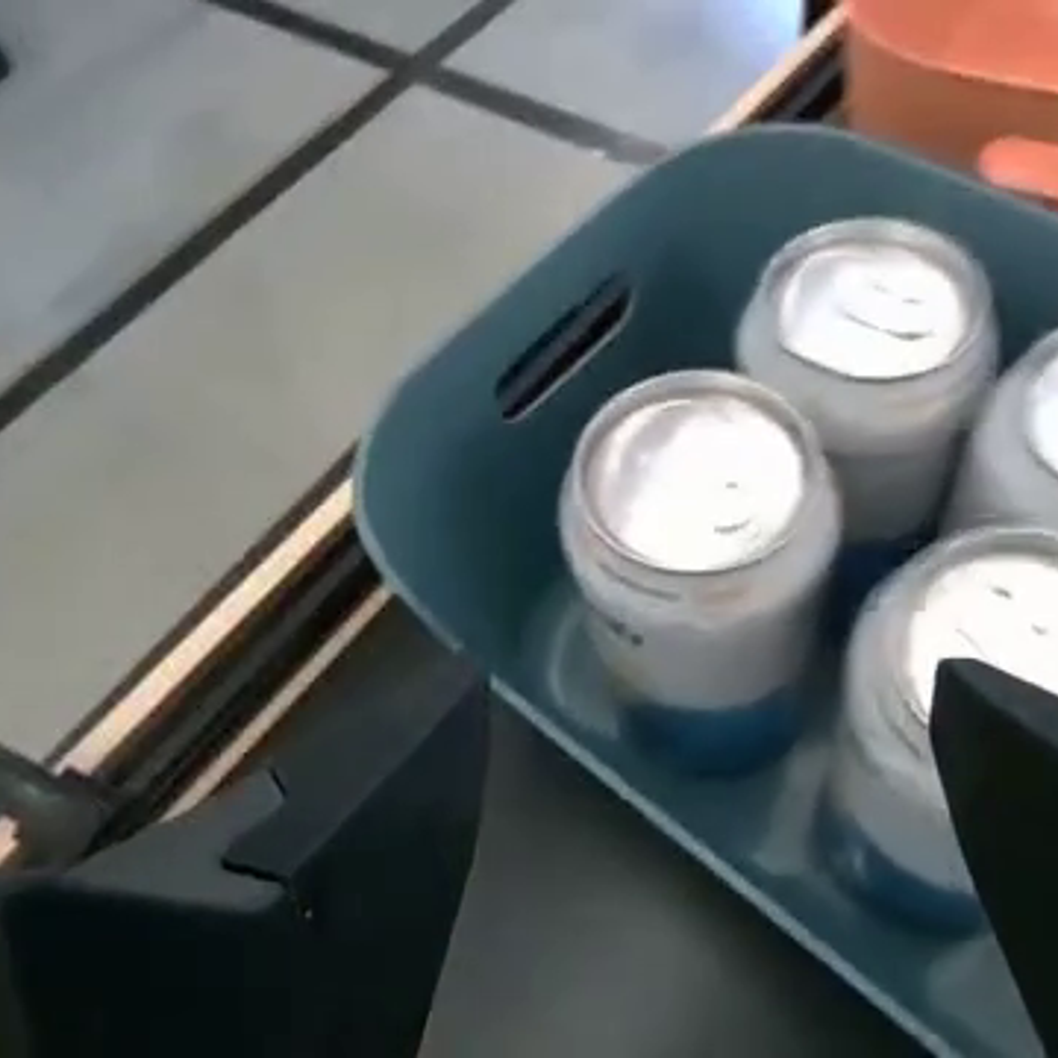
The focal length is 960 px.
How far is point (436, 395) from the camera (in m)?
0.246
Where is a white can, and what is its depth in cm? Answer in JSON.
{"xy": [1009, 598], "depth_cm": 19.1}
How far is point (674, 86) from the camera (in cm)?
183.6
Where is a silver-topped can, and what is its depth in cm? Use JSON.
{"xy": [865, 324], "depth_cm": 23.0}
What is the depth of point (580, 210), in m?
1.675
